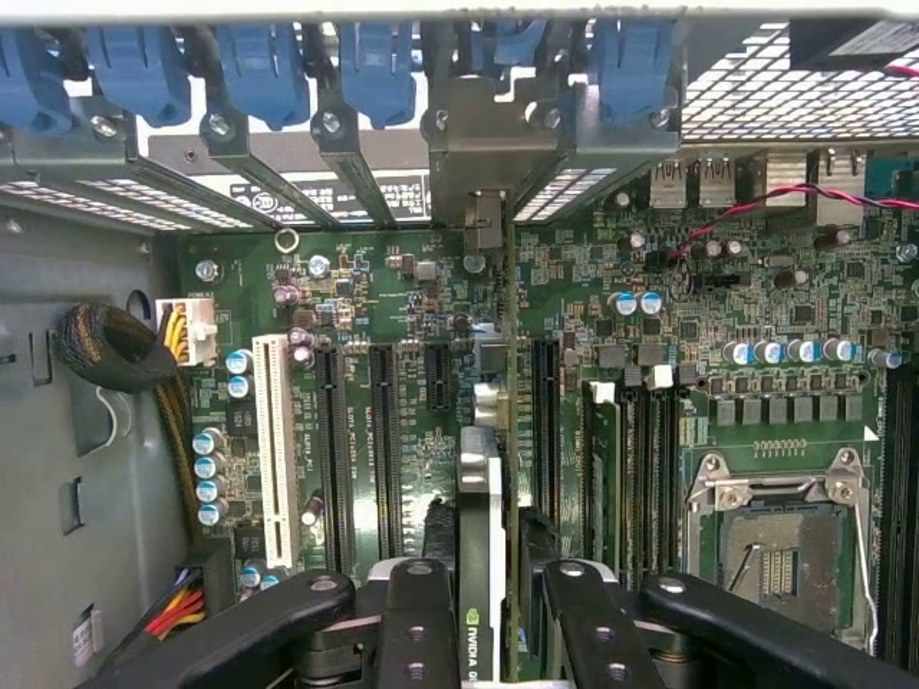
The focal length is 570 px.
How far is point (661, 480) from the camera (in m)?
0.22
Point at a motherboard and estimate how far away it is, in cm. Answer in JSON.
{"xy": [691, 409], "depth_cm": 22.3}
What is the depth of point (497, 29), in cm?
9.2
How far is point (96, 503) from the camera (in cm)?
16.9
